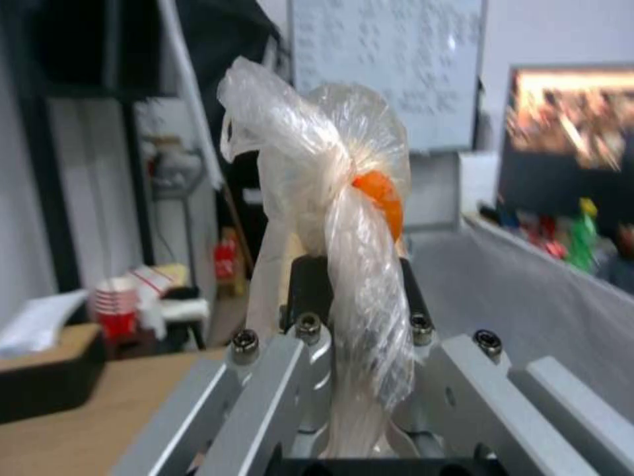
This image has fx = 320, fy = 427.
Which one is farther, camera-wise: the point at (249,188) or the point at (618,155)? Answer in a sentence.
The point at (249,188) is the farther one.
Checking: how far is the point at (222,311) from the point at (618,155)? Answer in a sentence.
My estimate is 2.05 m.
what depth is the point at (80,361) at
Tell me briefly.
Close to 0.55 m.
